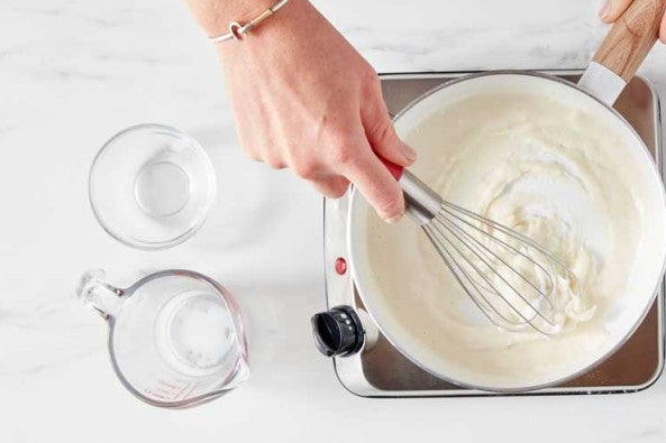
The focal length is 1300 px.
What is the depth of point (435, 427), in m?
0.87
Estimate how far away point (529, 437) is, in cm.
86.8
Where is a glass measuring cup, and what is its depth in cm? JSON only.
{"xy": [172, 337], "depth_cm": 87.5}
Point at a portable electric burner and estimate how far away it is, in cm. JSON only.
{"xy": [413, 379], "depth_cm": 83.7}
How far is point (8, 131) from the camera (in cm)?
89.1
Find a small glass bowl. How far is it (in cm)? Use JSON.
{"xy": [152, 186], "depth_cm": 88.5}
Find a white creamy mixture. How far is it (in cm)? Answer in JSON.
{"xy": [529, 199], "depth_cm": 83.1}
